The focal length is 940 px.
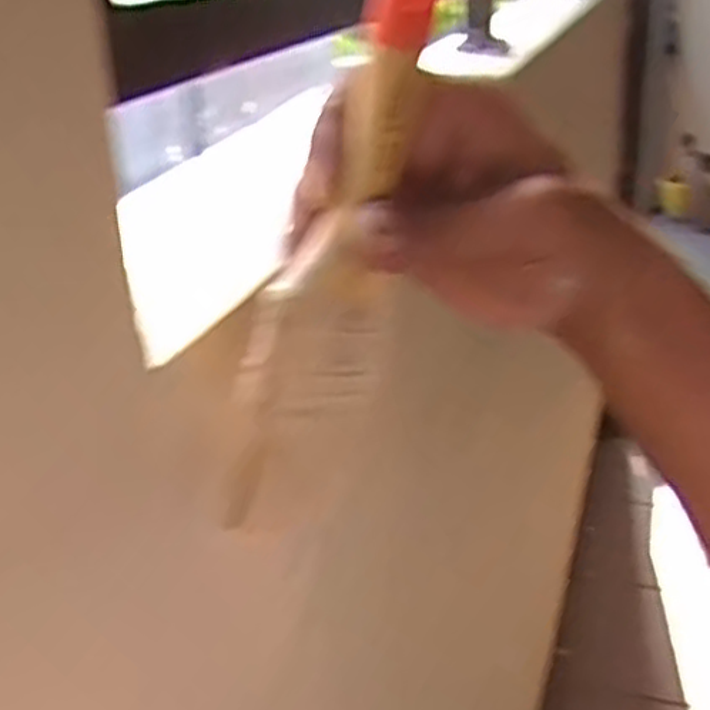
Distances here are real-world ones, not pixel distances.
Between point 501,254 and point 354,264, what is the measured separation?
0.055m

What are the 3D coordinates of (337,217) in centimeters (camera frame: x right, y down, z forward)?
(-0.6, -4.4, 30.3)

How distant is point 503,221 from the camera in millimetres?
319

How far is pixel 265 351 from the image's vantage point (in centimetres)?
29.9

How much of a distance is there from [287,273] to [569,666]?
1.966m

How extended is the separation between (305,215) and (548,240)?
8.2 centimetres

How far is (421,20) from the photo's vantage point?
0.304 meters

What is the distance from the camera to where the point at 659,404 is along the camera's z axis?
1.218 ft

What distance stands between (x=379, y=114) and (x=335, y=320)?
68mm

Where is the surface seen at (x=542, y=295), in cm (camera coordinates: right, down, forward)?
(6.7, -2.1, 34.3)

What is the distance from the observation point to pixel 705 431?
37.0cm

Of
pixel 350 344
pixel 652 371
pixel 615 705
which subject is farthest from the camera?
pixel 615 705

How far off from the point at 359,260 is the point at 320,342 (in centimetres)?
3.0

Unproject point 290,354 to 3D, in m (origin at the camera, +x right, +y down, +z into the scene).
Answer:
(-0.021, 0.000, 0.299)

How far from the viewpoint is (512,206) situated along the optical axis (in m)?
0.316

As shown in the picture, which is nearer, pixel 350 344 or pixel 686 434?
pixel 350 344

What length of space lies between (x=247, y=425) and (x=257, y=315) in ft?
0.117

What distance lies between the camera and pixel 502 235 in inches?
12.69

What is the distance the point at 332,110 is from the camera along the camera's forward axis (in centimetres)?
31.2

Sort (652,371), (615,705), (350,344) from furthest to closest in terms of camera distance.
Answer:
(615,705), (652,371), (350,344)

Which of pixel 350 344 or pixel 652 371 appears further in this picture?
pixel 652 371

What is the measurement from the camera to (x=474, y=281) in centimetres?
34.9
